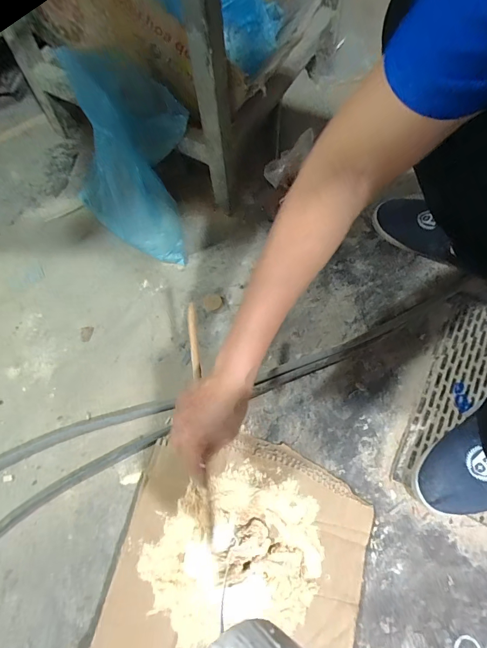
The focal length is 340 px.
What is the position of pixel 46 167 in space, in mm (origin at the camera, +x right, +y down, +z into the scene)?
(-353, -281, 610)

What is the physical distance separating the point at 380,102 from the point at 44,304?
529mm

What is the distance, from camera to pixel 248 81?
1.407 ft

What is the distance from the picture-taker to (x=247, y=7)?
547 millimetres

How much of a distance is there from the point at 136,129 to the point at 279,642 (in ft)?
1.775

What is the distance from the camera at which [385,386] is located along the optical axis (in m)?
0.495

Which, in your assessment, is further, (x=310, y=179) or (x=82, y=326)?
(x=82, y=326)

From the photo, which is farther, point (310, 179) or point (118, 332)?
point (118, 332)

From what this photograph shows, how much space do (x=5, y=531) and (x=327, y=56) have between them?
956 millimetres

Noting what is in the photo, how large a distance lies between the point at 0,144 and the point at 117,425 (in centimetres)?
56.2

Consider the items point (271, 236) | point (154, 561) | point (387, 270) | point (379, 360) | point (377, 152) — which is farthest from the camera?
point (387, 270)

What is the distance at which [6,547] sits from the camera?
437 mm

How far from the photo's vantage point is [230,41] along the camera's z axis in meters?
0.429

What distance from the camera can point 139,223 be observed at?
1.653 feet

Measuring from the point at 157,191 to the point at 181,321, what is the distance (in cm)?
19.6

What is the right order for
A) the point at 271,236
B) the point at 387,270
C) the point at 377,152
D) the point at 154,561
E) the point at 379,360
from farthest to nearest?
the point at 387,270
the point at 379,360
the point at 154,561
the point at 271,236
the point at 377,152

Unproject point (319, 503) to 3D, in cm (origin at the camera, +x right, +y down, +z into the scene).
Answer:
(9.8, 23.3, 44.2)

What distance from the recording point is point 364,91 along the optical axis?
263mm

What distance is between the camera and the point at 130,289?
0.549 metres

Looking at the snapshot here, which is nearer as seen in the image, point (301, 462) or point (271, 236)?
point (271, 236)

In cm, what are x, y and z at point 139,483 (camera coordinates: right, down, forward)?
(-14.0, 21.4, 45.5)

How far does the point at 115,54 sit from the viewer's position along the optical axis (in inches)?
16.64

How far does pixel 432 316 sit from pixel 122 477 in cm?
50.5
